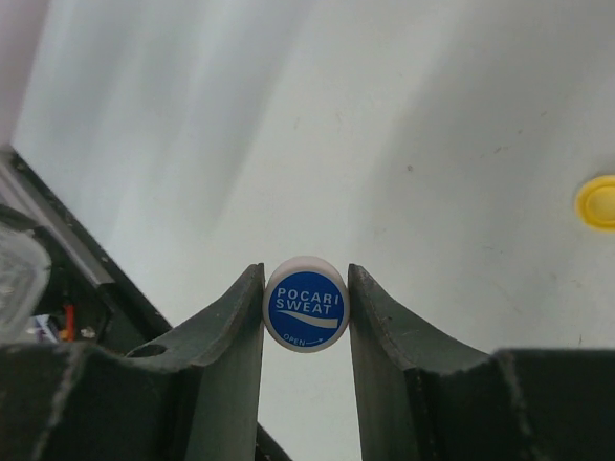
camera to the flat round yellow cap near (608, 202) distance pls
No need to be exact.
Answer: Estimated at 22 centimeters.
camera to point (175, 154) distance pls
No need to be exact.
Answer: Estimated at 42 centimeters.
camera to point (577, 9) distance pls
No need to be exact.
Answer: Estimated at 23 centimeters.
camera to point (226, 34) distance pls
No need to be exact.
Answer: Estimated at 38 centimeters.
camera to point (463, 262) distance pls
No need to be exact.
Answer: Estimated at 26 centimeters.
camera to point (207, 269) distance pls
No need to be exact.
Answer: Estimated at 39 centimeters.
